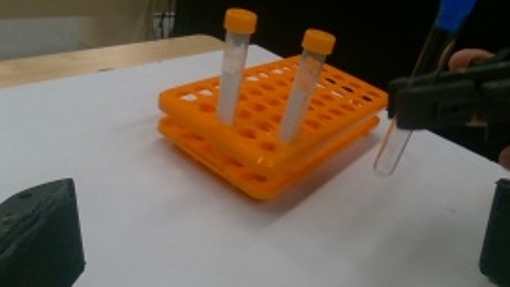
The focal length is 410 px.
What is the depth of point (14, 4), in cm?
144.4
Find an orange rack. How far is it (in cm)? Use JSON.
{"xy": [239, 149], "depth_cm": 30.0}
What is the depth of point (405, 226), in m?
0.347
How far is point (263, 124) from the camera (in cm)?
33.6
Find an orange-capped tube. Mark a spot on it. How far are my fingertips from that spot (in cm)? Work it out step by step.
Where the fingertips would meet: at (272, 212), depth: about 11.4 cm
Orange-capped tube: at (239, 17), depth: about 27.1 cm
Forward = object depth - fingertip depth = 27.1 - 11.4 = 15.7 cm
Right of the fingertips: about -0.9 cm
Down from the fingertips: about -11.9 cm
Straight-line distance = sqrt(forward^2 + right^2 + down^2) = sqrt(15.7^2 + (-0.9)^2 + (-11.9)^2) = 19.7 cm
